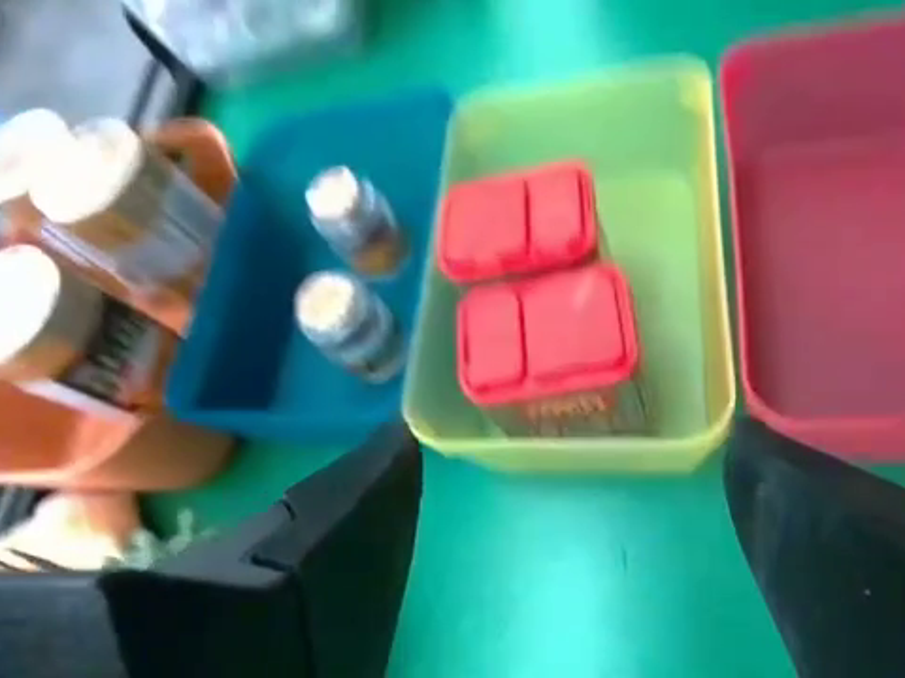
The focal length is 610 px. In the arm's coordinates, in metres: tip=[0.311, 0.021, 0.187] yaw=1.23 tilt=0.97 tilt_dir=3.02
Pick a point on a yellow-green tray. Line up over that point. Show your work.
Yellow-green tray: at (689, 419)
Spot straight below the gripper: (667, 620)
Error right in the image ≈ 0.022 m
Error up in the image ≈ 0.082 m
Image right, in the arm's axes = (cos(yaw), sin(yaw)) = (cos(1.23), sin(1.23)) = (0.334, 0.942)
Image up, in the arm's axes = (-sin(yaw), cos(yaw)) = (-0.942, 0.334)
Move = error right · image right + error up · image up = 0.022 · (0.334, 0.942) + 0.082 · (-0.942, 0.334) = (-0.070, 0.048) m
Target = tip + move = (0.311, 0.021) + (-0.070, 0.048) = (0.241, 0.069) m
Length of the move = √((-0.070)² + 0.048²) = 0.085 m
Lined up before the move (within 0.02 m)? 0.085 ≥ 0.02, so no
